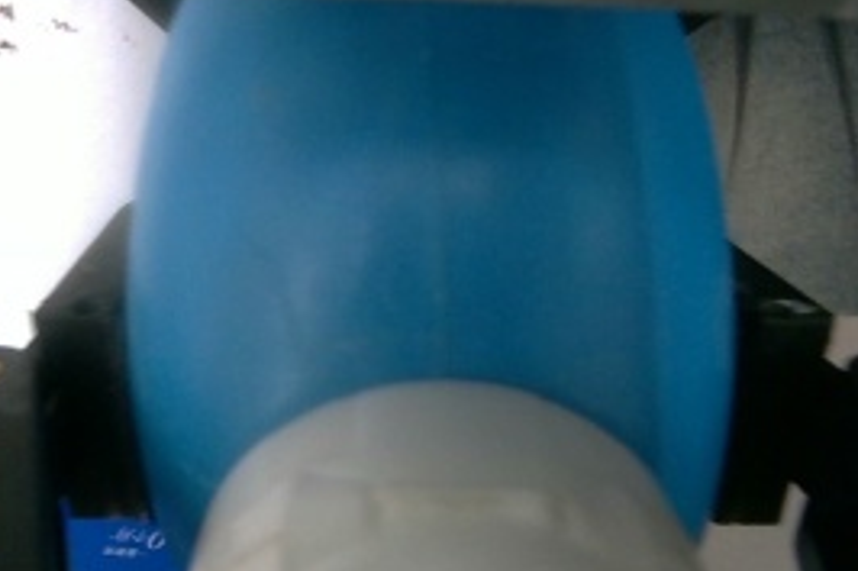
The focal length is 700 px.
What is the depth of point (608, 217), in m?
0.066
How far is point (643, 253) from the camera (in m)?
0.067
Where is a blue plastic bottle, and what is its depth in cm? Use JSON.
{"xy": [430, 211], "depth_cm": 6.4}
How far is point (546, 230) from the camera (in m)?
0.065
